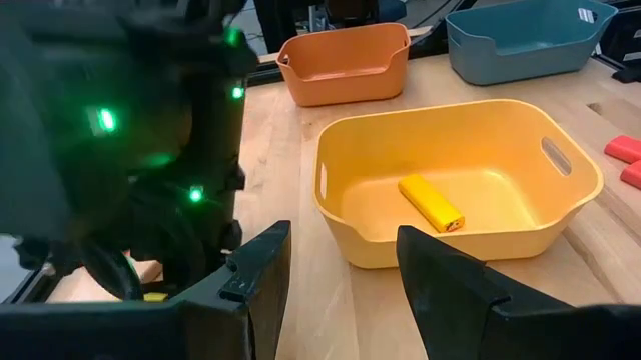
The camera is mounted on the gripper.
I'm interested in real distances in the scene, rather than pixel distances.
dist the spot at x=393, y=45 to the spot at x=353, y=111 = 6 inches
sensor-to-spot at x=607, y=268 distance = 10 inches
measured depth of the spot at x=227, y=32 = 6 inches
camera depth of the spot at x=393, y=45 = 22 inches
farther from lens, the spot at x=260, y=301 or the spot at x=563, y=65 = the spot at x=563, y=65
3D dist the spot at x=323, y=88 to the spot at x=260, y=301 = 19 inches
